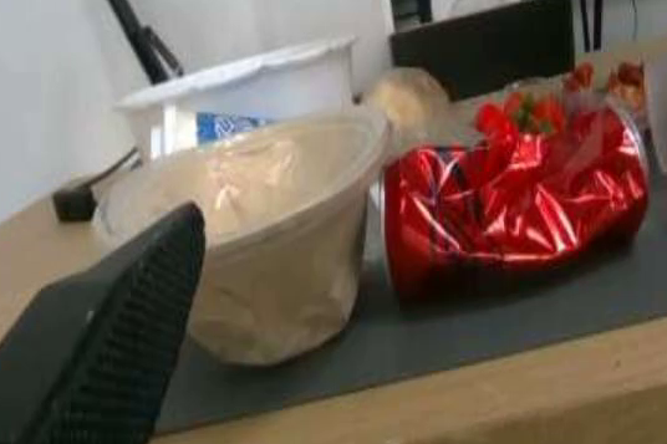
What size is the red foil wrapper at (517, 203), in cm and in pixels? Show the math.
True size ≈ 12.9 cm
Edges: (384, 234), (646, 175)
Size in the image = √((646 - 384)² + (234 - 175)²) = 269 px
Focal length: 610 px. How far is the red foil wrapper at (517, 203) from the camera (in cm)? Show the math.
Distance from the camera = focal length · true size / size in the image = 610 · 12.9 / 269 = 29.3 cm
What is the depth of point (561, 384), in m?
0.231
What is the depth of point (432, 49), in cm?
75.5
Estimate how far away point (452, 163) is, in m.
0.317
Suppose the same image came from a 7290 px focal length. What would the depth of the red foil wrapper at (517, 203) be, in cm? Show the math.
Distance from the camera = focal length · true size / size in the image = 7290 · 12.9 / 269 = 349.6 cm
